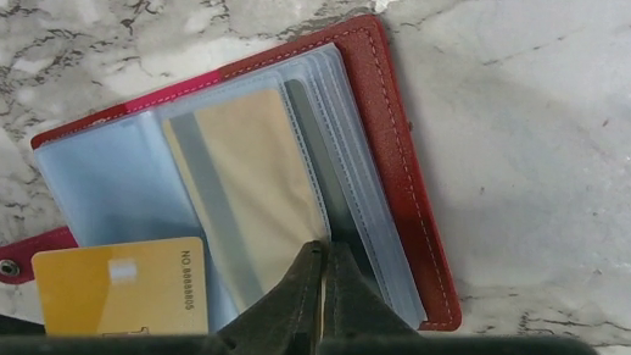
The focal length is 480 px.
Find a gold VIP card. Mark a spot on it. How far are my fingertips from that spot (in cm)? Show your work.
Where the fingertips would meet: pixel (331, 254), depth ≈ 14.9 cm
Gold VIP card: pixel (130, 288), depth ≈ 16.5 cm
Forward = object depth − fingertip depth = 16.5 − 14.9 = 1.6 cm
Right of the fingertips ≈ -7.0 cm
Down from the fingertips ≈ 1.4 cm
Distance = √(forward² + right² + down²) = √(1.6² + (-7.0)² + 1.4²) = 7.3 cm
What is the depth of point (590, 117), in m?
0.128
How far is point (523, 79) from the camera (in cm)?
13.0
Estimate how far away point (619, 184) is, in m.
0.131
